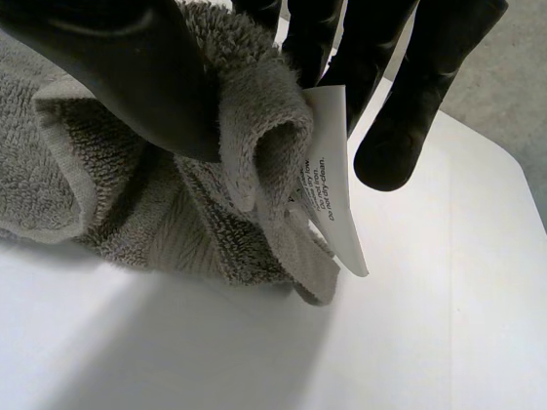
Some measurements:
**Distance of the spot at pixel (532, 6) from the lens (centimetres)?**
51.8

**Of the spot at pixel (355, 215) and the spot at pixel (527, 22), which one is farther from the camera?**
spot at pixel (527, 22)

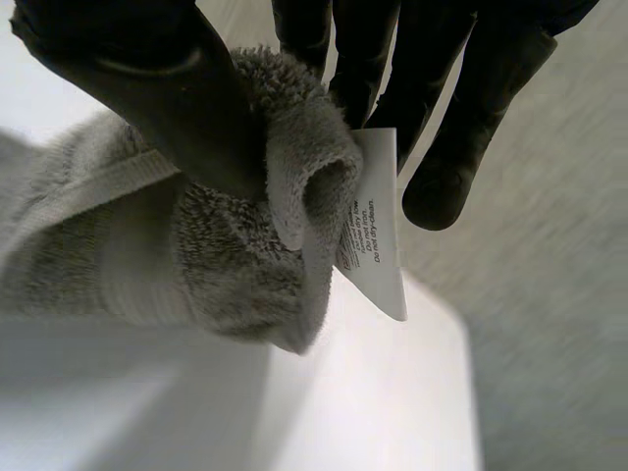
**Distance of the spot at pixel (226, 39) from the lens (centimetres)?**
68.1

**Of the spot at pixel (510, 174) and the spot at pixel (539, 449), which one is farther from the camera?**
spot at pixel (539, 449)

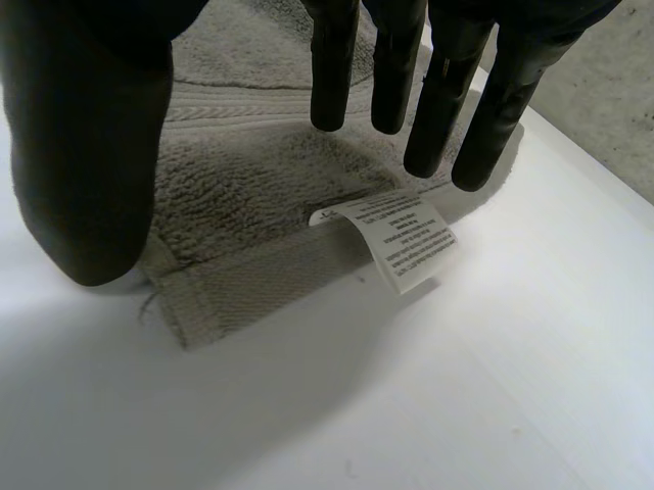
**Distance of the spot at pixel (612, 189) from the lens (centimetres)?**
48.1

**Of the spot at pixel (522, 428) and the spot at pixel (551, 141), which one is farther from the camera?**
spot at pixel (551, 141)

